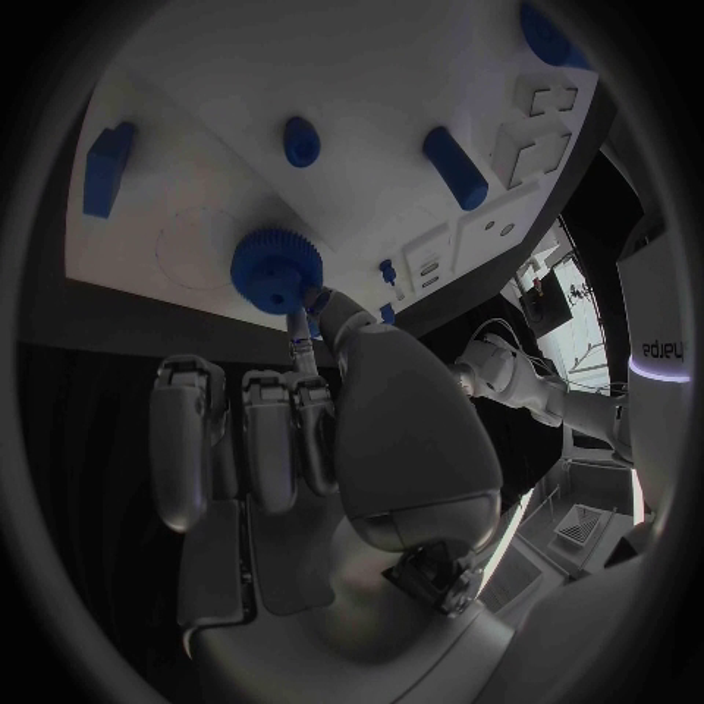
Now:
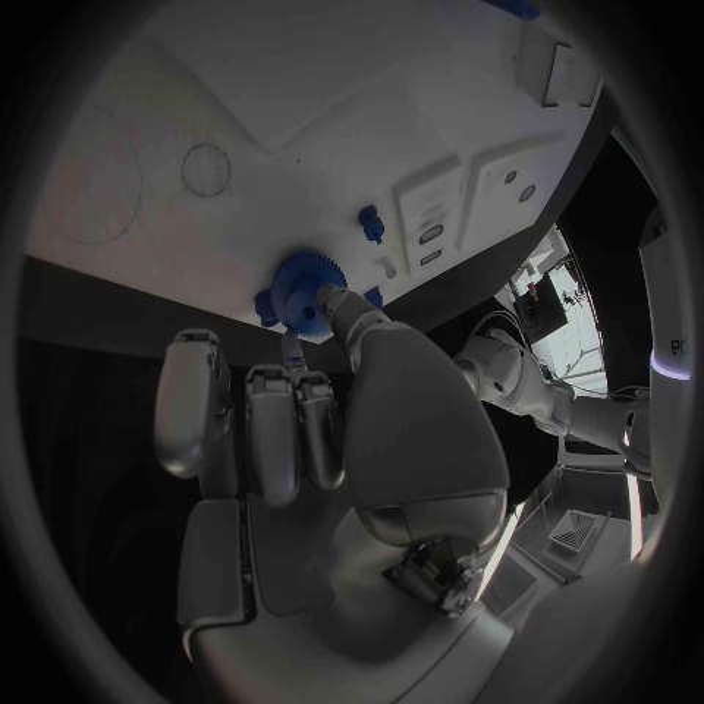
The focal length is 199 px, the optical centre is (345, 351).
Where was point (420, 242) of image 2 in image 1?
[421, 275]
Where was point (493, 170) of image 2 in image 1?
[474, 225]
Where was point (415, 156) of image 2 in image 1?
[417, 230]
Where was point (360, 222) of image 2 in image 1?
[380, 269]
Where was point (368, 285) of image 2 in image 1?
[383, 303]
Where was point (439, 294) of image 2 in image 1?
[440, 302]
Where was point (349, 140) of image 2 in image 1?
[377, 231]
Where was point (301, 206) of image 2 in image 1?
[344, 266]
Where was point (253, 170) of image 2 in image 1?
[319, 252]
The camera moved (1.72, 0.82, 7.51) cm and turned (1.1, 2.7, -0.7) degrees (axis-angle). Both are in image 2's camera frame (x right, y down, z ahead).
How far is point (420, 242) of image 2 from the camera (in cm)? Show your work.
Match in image 1: (421, 275)
Lens distortion: too large to triangulate
Estimated depth ≈ 16.2 cm
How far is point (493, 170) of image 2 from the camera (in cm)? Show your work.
Match in image 1: (474, 225)
Lens distortion: too large to triangulate
Estimated depth ≈ 10.1 cm
